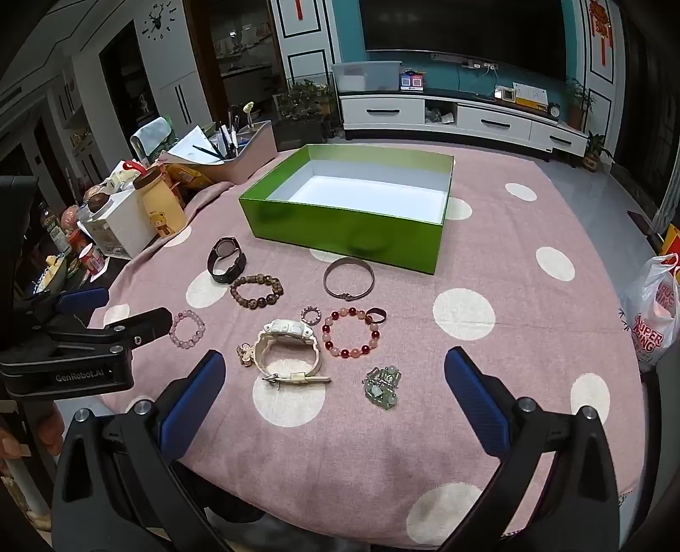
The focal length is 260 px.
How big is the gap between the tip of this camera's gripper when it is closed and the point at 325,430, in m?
0.122

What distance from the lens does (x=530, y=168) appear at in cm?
47.2

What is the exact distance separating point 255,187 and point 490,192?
0.414 metres

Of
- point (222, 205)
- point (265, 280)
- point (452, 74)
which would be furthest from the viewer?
point (452, 74)

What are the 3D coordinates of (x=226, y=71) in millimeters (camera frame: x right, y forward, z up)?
(-1594, 2687, 2972)

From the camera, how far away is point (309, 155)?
0.475 meters

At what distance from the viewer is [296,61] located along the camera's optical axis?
1.610 meters

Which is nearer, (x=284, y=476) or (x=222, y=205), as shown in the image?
(x=284, y=476)

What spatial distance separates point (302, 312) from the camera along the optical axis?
285 millimetres

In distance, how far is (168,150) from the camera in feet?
1.910

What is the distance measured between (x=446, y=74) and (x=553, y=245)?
6.526ft

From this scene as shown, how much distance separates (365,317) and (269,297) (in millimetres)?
115

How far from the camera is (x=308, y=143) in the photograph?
173.7cm

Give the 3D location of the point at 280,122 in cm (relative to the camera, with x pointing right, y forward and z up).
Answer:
(-44.3, 178.2, 121.5)

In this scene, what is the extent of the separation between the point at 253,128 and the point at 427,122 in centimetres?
154.0

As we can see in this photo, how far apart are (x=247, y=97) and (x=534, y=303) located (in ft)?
12.344

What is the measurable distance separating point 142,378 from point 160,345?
0.054m

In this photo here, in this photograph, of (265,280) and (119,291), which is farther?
(119,291)

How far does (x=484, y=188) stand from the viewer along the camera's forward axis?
42.0cm

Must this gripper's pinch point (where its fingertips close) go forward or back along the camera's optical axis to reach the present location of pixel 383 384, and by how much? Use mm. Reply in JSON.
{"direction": "forward", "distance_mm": 89}

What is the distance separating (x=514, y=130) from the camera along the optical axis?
4.487 ft

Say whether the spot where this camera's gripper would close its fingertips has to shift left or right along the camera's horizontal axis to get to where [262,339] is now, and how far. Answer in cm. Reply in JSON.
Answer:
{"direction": "left", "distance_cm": 7.3}

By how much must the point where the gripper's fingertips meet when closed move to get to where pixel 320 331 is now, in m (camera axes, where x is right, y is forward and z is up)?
(-0.018, 0.141, -0.022)

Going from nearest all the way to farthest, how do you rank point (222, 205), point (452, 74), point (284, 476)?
point (284, 476) < point (222, 205) < point (452, 74)

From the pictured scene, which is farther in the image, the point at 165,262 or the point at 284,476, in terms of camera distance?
the point at 165,262

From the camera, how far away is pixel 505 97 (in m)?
1.359

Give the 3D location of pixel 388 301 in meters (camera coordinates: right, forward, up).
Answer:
(0.058, 0.285, -0.029)
